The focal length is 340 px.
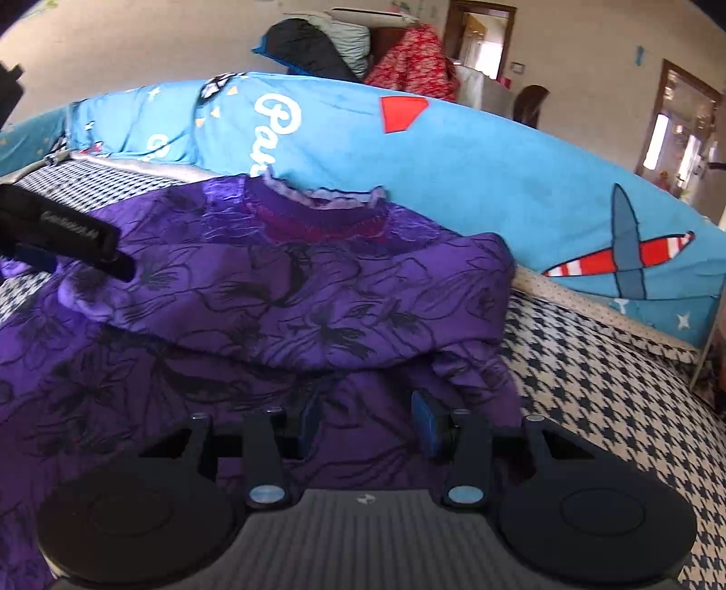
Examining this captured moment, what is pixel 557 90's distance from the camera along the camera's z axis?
256.1 centimetres

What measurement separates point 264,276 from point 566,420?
0.253 metres

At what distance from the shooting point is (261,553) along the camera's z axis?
0.040m

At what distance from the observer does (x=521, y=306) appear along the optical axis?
304mm

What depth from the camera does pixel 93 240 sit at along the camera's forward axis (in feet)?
0.419

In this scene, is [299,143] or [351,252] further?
[299,143]

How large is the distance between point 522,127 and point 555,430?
359 millimetres

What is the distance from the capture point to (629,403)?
21.3cm

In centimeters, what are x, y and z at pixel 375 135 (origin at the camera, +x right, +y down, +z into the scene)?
(1.1, -21.3, 36.2)

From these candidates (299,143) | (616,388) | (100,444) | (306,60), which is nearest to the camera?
(100,444)

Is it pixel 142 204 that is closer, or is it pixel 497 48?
pixel 142 204

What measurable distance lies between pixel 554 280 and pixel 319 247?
250 mm

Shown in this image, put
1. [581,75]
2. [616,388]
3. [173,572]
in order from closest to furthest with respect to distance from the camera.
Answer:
[173,572] → [616,388] → [581,75]

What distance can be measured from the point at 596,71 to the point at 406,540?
407.2 cm

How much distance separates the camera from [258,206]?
0.372 metres

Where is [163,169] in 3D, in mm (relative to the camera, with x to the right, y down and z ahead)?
(-353, -255, 473)

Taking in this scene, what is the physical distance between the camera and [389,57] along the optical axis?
1079 mm

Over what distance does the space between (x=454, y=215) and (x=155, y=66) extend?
1.576m

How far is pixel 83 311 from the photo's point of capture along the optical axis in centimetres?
20.9

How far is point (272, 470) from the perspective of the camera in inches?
2.49

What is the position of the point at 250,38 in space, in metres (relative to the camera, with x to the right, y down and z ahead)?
(-0.596, -1.432, 1.234)

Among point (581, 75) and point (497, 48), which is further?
point (497, 48)

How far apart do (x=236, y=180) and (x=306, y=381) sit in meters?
0.293
